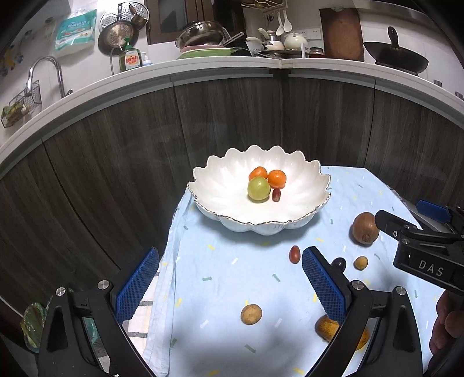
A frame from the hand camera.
### Is it false that the dish soap bottle at [126, 63] sits left of the photo's centre?
no

### If the image were rotated by 180 degrees, would the kiwi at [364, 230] lie to the right or left of the dish soap bottle at [126, 63]?
left

### To move the kiwi farther from the frame's centre, would a right or left pan of the camera help?
left

### With a depth crop keeping only points closer than some threshold, which of the dish soap bottle at [126, 63] or the kiwi could be kept while the other is removed?
the kiwi

### If this photo were rotated 180 degrees, which would then sit nearer the bottom edge, the green fruit at [258, 186] or the dish soap bottle at [126, 63]?
the dish soap bottle

